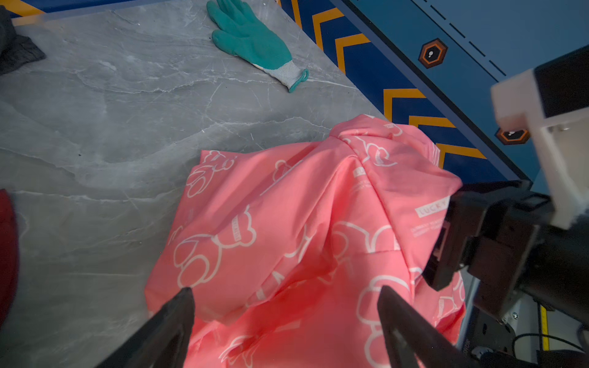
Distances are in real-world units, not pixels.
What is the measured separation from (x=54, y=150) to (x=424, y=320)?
362 mm

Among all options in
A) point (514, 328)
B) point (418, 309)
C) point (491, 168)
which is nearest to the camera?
point (418, 309)

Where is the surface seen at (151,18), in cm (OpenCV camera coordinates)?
(-23.5, -25.9, 35.2)

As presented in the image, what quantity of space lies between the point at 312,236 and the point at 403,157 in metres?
0.103

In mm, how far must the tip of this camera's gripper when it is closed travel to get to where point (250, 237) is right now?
66

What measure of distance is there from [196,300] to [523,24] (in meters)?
0.533

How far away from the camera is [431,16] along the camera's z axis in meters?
0.368

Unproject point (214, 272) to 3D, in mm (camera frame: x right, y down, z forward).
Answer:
(-54, 62, 149)

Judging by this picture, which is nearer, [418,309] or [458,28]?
[418,309]

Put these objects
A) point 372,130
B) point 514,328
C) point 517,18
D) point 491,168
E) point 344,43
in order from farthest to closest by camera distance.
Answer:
point 344,43
point 491,168
point 514,328
point 517,18
point 372,130

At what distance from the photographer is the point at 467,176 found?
0.462 metres

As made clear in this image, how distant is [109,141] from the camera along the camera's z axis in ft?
0.842

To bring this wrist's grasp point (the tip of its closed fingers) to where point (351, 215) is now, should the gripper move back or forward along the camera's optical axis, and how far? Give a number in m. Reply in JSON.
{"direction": "forward", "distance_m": 0.055}

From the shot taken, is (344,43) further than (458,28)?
Yes

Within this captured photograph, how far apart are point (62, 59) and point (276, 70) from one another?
305 mm

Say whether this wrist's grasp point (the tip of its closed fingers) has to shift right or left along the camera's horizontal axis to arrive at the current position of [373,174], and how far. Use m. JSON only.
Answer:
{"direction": "right", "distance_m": 0.066}

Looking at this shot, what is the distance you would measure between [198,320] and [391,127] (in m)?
0.234

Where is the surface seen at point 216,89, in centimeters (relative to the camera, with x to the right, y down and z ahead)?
(-11.9, -14.0, 33.8)

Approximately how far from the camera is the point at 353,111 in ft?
1.390

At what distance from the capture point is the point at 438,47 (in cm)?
38.3

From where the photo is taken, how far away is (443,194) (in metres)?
0.148

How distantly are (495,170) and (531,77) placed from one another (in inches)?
15.83

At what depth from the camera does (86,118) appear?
258 mm

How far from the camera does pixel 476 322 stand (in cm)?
31.2

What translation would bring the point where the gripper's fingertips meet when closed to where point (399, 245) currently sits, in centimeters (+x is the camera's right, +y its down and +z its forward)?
(7.5, -1.0, 4.5)

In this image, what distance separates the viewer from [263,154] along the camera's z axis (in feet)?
0.706

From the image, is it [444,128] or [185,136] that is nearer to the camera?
[185,136]
